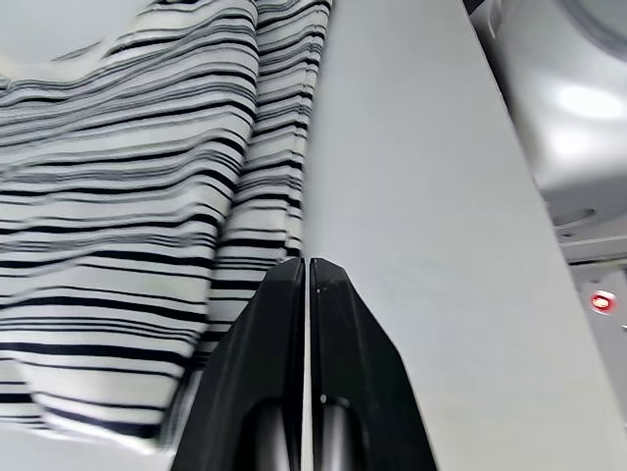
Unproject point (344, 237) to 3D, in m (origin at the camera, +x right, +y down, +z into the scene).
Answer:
(0.014, -0.008, 0.152)

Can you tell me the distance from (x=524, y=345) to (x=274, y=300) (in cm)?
11.6

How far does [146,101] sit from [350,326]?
0.198m

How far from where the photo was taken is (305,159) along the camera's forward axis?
16.4 centimetres

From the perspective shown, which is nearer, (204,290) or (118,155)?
(204,290)

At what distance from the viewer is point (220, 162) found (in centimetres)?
15.1

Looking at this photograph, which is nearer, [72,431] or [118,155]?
[72,431]

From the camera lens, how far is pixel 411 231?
151 mm

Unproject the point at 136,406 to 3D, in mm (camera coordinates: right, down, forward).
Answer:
(-66, 56, 108)

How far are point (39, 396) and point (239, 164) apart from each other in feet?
0.420

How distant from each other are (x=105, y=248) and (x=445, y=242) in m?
0.164

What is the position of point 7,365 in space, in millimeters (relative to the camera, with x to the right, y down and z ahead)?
(-136, 49, 127)

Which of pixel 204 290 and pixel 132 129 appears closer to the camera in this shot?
pixel 204 290

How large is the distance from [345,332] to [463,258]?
0.337 feet

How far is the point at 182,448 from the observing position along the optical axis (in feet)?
0.156

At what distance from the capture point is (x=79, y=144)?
0.190m

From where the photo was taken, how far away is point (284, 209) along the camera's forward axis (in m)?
0.148

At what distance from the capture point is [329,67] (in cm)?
18.8

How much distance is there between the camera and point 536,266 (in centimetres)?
13.5

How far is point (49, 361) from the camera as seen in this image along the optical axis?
0.115 m

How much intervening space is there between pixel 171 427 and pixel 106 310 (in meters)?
0.055
